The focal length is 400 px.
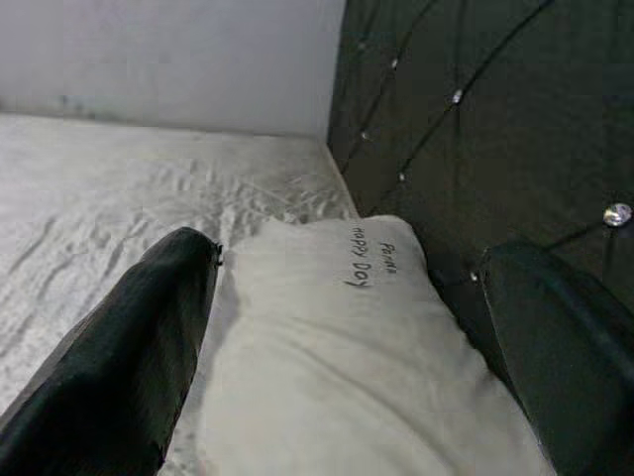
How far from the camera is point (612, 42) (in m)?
0.33

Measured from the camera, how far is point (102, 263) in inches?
28.28

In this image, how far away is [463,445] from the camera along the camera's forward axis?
1.034 ft

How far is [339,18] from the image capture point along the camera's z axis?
1.21 metres

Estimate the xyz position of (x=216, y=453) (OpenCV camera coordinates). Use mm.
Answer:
(-86, 192, 356)

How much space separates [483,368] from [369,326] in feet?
0.40

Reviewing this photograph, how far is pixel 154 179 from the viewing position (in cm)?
101.1

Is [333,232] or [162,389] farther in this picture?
[333,232]

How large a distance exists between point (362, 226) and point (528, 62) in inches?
11.80

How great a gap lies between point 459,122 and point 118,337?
56.2 centimetres

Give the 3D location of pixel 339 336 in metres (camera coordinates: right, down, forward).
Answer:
(0.024, 0.100, 0.400)

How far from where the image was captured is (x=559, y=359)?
0.244 feet

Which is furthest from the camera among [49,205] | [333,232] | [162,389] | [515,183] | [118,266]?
[49,205]

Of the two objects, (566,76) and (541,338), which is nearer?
(541,338)

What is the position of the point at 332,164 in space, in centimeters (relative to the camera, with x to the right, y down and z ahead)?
(5.3, -21.2, 122.7)

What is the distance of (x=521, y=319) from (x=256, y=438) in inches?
12.21

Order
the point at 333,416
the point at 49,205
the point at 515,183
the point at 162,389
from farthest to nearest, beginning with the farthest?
the point at 49,205 → the point at 515,183 → the point at 333,416 → the point at 162,389

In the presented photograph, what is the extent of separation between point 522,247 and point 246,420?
32.8cm

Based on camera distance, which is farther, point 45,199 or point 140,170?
point 140,170

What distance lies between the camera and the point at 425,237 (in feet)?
2.08

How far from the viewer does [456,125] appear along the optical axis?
55.7 cm

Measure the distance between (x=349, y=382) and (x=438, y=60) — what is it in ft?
1.61

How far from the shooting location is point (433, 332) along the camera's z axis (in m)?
0.42
